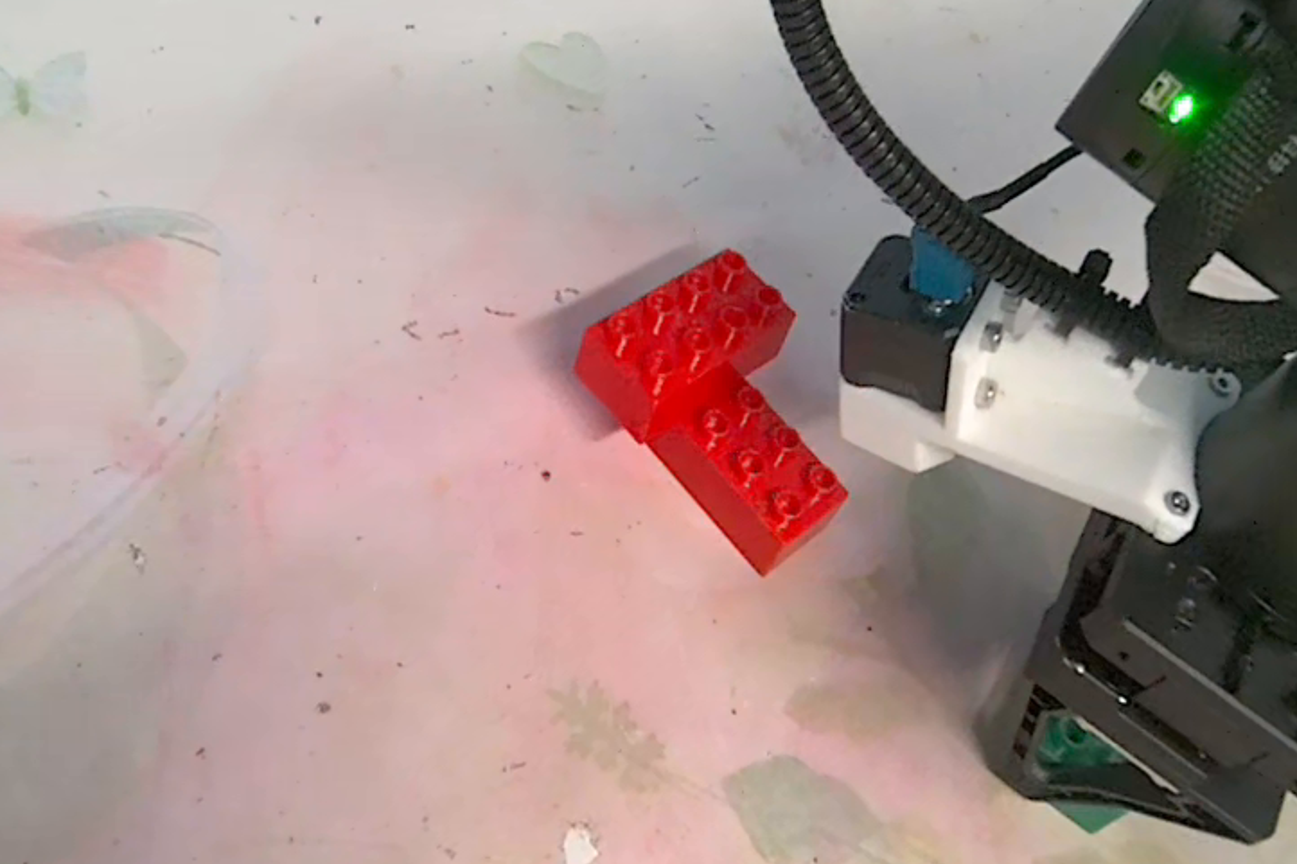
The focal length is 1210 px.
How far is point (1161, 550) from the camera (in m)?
0.275
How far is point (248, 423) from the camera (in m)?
0.344
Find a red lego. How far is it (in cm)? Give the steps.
Pixel: (665, 360)
Edges: (645, 299), (836, 511)
Size in pixels = √((836 - 645)² + (511 - 299)²) = 285 px
True size ≈ 8.2 cm
Distance = focal length · true size / size in pixels = 1210 · 8.2 / 285 = 34.8 cm
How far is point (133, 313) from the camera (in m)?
0.353
